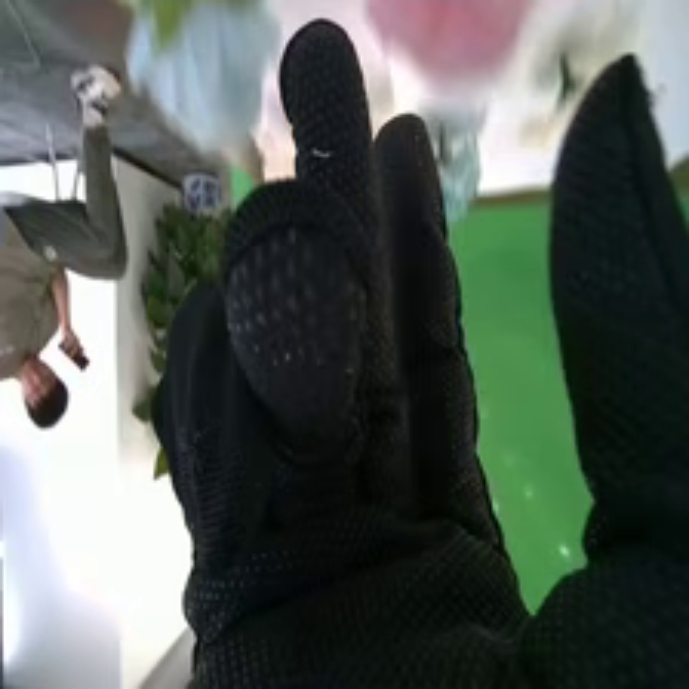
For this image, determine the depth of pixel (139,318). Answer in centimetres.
about 266.3 cm
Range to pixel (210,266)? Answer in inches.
about 108.8 in
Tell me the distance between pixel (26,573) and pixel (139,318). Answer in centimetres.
about 138.1 cm
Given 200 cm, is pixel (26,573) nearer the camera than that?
no
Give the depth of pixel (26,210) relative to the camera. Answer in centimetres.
about 179.0 cm
